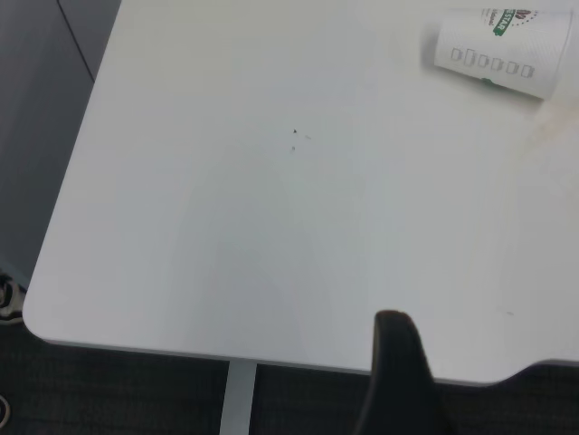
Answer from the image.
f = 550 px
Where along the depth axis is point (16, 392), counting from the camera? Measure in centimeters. 135.4 centimeters
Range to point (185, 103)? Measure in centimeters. 59.0 centimeters
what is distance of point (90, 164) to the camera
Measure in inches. 21.9 inches
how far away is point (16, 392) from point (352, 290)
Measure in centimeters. 117.6 centimeters
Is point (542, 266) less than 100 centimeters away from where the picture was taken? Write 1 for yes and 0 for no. 1
